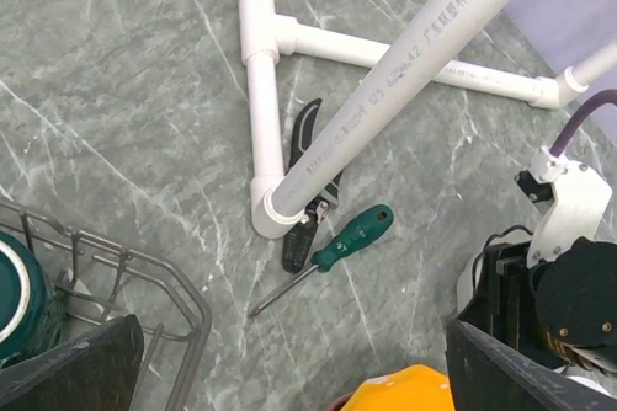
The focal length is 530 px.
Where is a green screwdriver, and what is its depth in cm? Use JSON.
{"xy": [363, 229], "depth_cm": 45.8}
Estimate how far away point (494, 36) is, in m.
0.643
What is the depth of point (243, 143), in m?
0.466
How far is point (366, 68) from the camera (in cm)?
54.7
